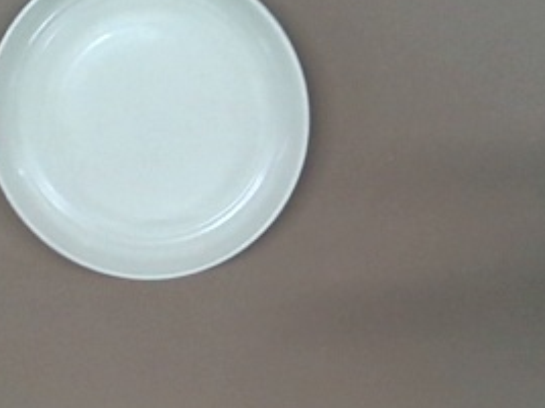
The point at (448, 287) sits 549 mm from the camera.
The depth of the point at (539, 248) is 547 mm.
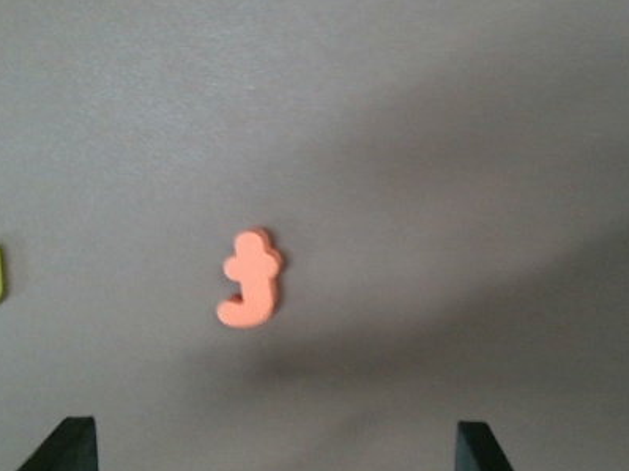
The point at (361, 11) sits 177 mm from the camera.
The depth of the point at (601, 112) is 174 mm.
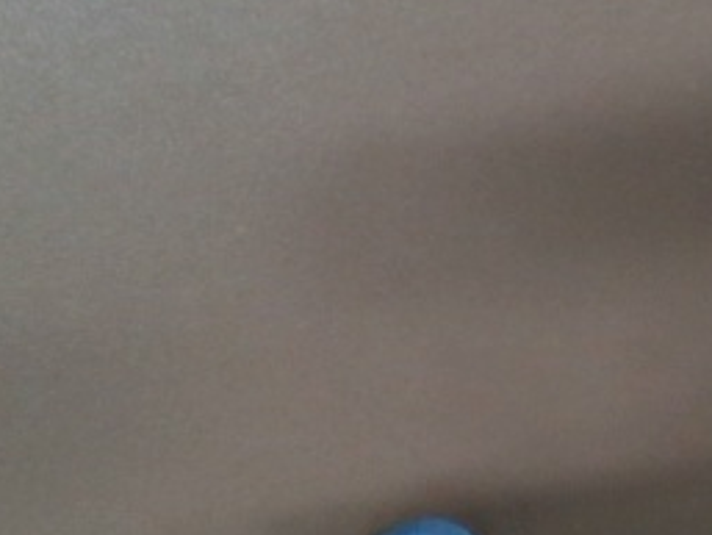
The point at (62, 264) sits 210 mm from the camera.
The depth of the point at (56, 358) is 214 mm.
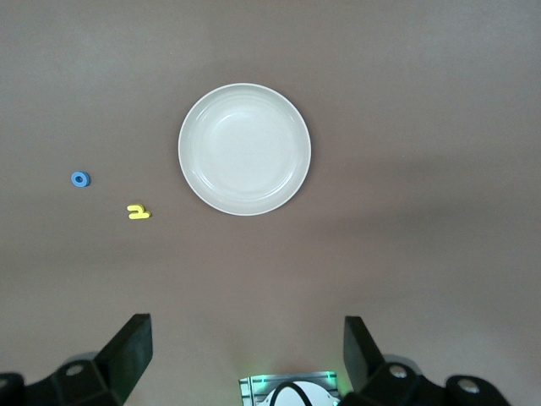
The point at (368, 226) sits 550 mm from the camera.
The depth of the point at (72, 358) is 630 mm.
